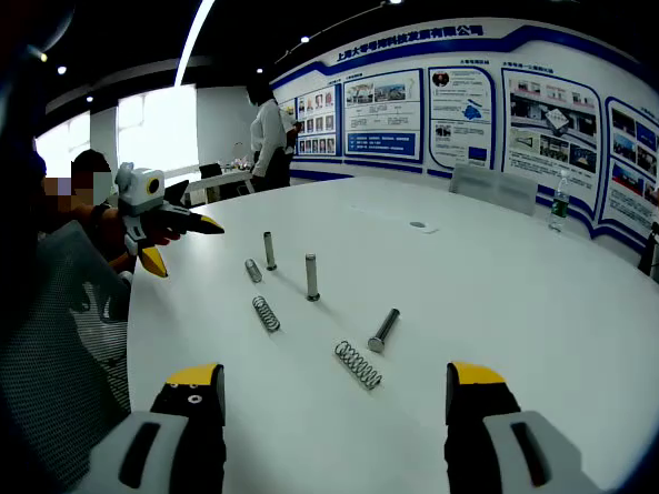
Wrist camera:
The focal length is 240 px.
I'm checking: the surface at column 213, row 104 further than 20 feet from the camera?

No.

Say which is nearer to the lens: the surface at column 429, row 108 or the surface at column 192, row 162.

The surface at column 429, row 108.

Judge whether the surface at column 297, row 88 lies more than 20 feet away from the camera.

No.

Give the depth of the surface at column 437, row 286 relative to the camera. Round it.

~1 foot.

